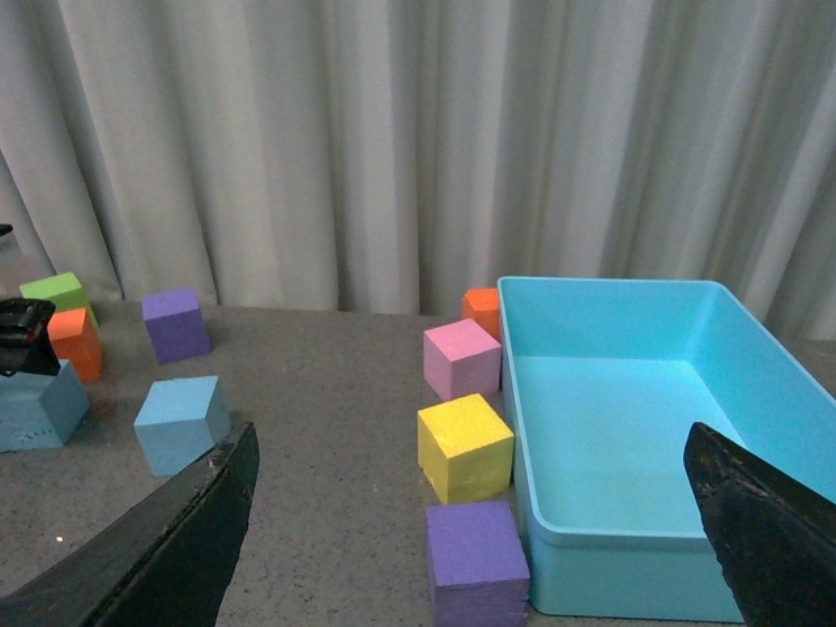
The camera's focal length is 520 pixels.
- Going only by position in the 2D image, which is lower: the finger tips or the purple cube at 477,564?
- In the 2D image, the purple cube at 477,564 appears lower than the finger tips.
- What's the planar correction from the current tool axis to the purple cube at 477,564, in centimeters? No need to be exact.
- The sideways and vertical offset from the gripper's axis to the purple cube at 477,564 is 3 cm right and 22 cm down.
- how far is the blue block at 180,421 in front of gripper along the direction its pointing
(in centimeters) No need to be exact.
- 25 cm forward.
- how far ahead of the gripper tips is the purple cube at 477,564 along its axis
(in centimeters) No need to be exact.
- 13 cm ahead.
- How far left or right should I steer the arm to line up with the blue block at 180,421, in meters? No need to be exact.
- Just about 0.20 m left.
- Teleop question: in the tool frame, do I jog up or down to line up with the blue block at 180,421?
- In the gripper's own frame, pointing straight at the blue block at 180,421 requires the gripper to move down.
